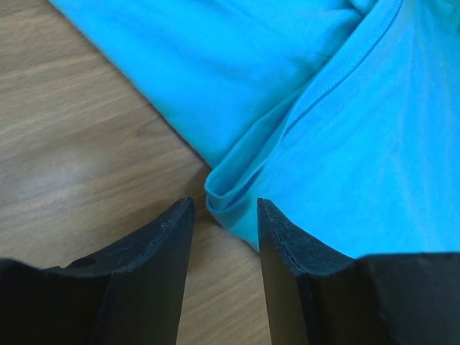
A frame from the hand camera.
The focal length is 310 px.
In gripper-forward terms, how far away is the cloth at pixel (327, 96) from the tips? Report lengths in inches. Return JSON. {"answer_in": 2.0}
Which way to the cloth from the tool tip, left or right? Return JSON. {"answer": "right"}
